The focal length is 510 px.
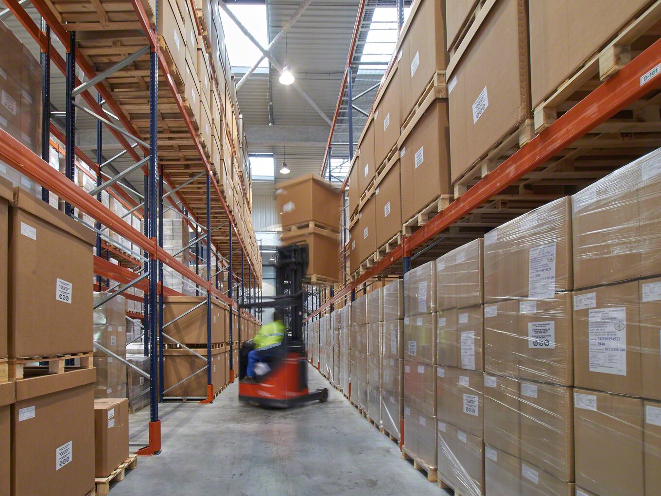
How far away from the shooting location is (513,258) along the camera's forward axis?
3.20 meters

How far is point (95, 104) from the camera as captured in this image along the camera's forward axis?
5.77 m

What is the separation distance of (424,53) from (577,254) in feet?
9.15

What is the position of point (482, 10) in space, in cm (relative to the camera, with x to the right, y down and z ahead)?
(99, -157, 347)

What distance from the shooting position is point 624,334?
88.9 inches

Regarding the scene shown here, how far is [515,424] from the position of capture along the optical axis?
3130 mm

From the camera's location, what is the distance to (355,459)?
539cm

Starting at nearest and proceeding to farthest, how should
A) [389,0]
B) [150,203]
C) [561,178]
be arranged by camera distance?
[561,178] < [150,203] < [389,0]

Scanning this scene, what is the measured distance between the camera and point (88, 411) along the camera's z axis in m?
3.70

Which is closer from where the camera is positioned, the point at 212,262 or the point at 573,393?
the point at 573,393

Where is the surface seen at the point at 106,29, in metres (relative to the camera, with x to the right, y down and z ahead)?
(-2.12, -2.06, 4.60)

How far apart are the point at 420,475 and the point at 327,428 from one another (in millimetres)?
2447

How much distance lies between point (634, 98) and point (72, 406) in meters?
3.67

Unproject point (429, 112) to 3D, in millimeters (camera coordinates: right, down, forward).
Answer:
(855, -1191, 4562)

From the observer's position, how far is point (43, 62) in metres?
4.71

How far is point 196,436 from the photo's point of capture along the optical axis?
6.30 meters

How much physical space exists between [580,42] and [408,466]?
4.07 meters

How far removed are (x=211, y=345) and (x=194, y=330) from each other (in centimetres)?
58

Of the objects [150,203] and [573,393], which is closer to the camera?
[573,393]

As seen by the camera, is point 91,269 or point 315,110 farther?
point 315,110

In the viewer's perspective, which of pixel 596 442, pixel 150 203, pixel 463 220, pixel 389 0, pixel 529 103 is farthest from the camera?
pixel 389 0

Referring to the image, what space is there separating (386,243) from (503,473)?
3313 millimetres

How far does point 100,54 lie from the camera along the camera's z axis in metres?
5.14
